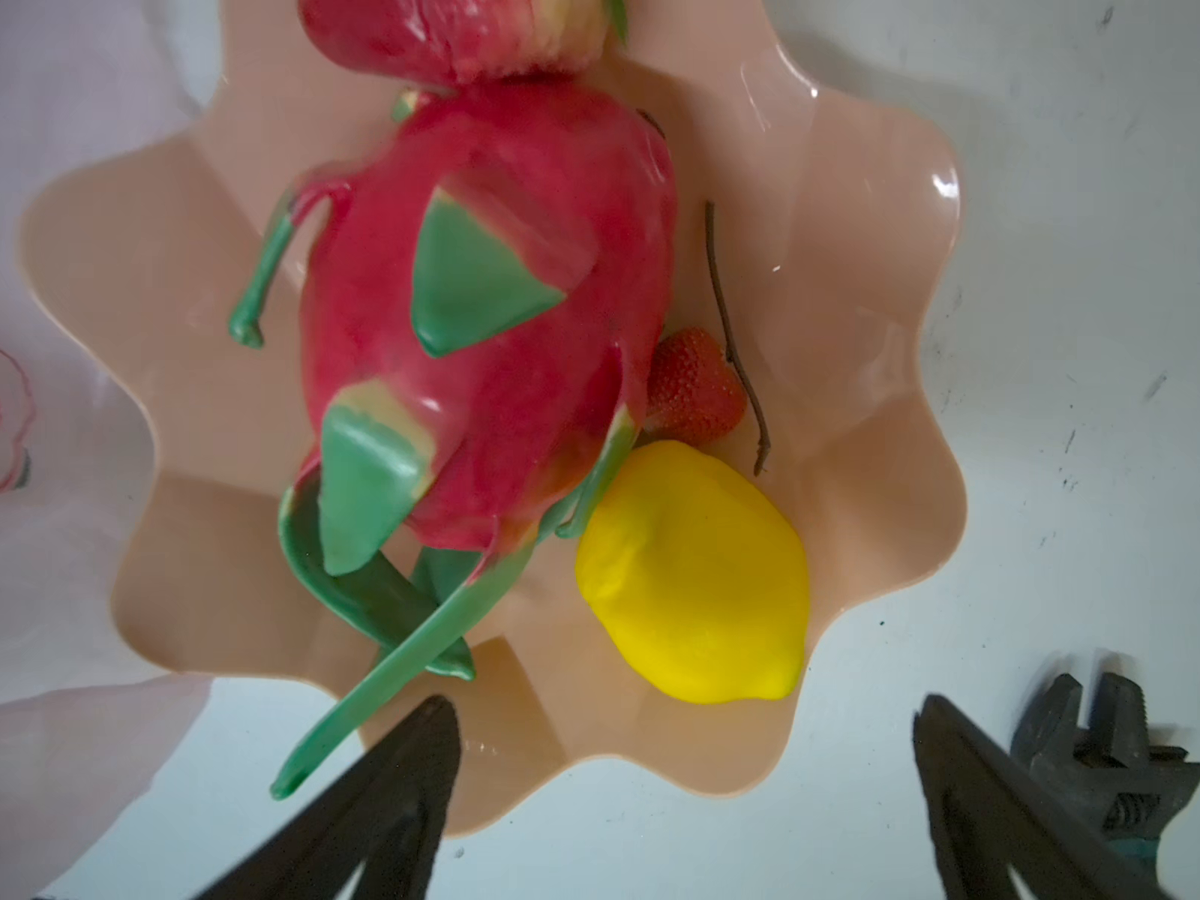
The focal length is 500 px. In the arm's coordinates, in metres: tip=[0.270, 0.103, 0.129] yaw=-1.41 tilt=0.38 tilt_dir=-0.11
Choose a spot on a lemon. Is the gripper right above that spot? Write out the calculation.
Lemon: at (688, 569)
Where the gripper would land: (659, 599)
Error right in the picture ≈ 0.008 m
Error up in the picture ≈ 0.008 m
Picture right, in the arm's axes = (cos(yaw), sin(yaw)) = (cos(-1.41), sin(-1.41)) = (0.160, -0.987)
Picture up, in the arm's axes = (-sin(yaw), cos(yaw)) = (0.987, 0.160)
Move = error right * picture right + error up * picture up = 0.008 * (0.160, -0.987) + 0.008 * (0.987, 0.160) = (0.009, -0.007) m
New position = tip + move = (0.270, 0.103) + (0.009, -0.007) = (0.279, 0.096) m
Distance to move = sqrt(0.009^2 + (-0.007)^2) = 0.011 m
Lined up (within 0.02 m)? 0.011 < 0.02, so yes
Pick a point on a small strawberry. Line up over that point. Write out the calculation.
Small strawberry: at (688, 384)
Where the gripper would land: (659, 599)
Error right in the picture ≈ 0.011 m
Error up in the picture ≈ 0.061 m
Picture right, in the arm's axes = (cos(yaw), sin(yaw)) = (cos(-1.41), sin(-1.41)) = (0.160, -0.987)
Picture up, in the arm's axes = (-sin(yaw), cos(yaw)) = (0.987, 0.160)
Move = error right * picture right + error up * picture up = 0.011 * (0.160, -0.987) + 0.061 * (0.987, 0.160) = (0.062, -0.001) m
New position = tip + move = (0.270, 0.103) + (0.062, -0.001) = (0.332, 0.102) m
Distance to move = sqrt(0.062^2 + (-0.001)^2) = 0.062 m
Lined up before the move (within 0.02 m)? 0.062 >= 0.02, so no
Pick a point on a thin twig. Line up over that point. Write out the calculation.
Thin twig: at (729, 337)
Where the gripper would land: (659, 599)
Error right in the picture ≈ 0.027 m
Error up in the picture ≈ 0.077 m
Picture right, in the arm's axes = (cos(yaw), sin(yaw)) = (cos(-1.41), sin(-1.41)) = (0.160, -0.987)
Picture up, in the arm's axes = (-sin(yaw), cos(yaw)) = (0.987, 0.160)
Move = error right * picture right + error up * picture up = 0.027 * (0.160, -0.987) + 0.077 * (0.987, 0.160) = (0.080, -0.014) m
New position = tip + move = (0.270, 0.103) + (0.080, -0.014) = (0.350, 0.089) m
Distance to move = sqrt(0.080^2 + (-0.014)^2) = 0.081 m
Lined up before the move (within 0.02 m)? 0.081 >= 0.02, so no
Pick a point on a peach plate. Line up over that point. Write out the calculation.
Peach plate: at (844, 234)
Where the gripper would land: (659, 599)
Error right in the picture ≈ 0.060 m
Error up in the picture ≈ 0.106 m
Picture right, in the arm's axes = (cos(yaw), sin(yaw)) = (cos(-1.41), sin(-1.41)) = (0.160, -0.987)
Picture up, in the arm's axes = (-sin(yaw), cos(yaw)) = (0.987, 0.160)
Move = error right * picture right + error up * picture up = 0.060 * (0.160, -0.987) + 0.106 * (0.987, 0.160) = (0.114, -0.042) m
New position = tip + move = (0.270, 0.103) + (0.114, -0.042) = (0.384, 0.061) m
Distance to move = sqrt(0.114^2 + (-0.042)^2) = 0.121 m
Lined up before the move (within 0.02 m)? 0.121 >= 0.02, so no
